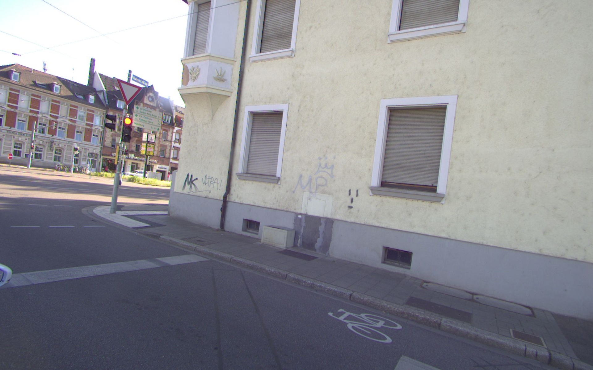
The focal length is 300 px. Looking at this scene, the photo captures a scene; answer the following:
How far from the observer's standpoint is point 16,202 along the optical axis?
32.3 feet

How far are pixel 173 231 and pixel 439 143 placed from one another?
6.88 m

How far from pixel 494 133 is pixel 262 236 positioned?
18.3 feet

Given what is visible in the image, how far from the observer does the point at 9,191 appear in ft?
40.4

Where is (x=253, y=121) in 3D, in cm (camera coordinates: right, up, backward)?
(-130, 203, -895)

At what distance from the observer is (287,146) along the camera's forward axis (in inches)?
317

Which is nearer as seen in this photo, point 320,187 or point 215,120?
point 320,187

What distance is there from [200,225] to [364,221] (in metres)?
5.22

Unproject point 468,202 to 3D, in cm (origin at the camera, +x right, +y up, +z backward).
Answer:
(326, -17, -585)

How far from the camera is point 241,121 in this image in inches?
352

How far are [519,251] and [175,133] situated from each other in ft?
230

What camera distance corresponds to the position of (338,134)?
7.32m

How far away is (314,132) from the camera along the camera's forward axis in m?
7.67

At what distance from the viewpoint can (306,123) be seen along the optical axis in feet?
25.6

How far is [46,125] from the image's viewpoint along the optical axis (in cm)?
4761

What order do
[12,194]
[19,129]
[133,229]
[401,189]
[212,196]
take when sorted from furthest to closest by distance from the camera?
1. [19,129]
2. [12,194]
3. [212,196]
4. [133,229]
5. [401,189]

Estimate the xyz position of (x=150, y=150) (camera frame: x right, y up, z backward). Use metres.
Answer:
(-16.17, 4.57, -33.54)

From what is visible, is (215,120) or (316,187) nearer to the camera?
(316,187)

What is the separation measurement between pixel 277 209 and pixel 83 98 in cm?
5937

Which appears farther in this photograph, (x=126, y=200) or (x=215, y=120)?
(x=126, y=200)

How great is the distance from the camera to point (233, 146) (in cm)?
896

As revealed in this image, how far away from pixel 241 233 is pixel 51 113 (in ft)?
182

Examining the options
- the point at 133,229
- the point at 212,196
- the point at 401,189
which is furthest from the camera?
the point at 212,196
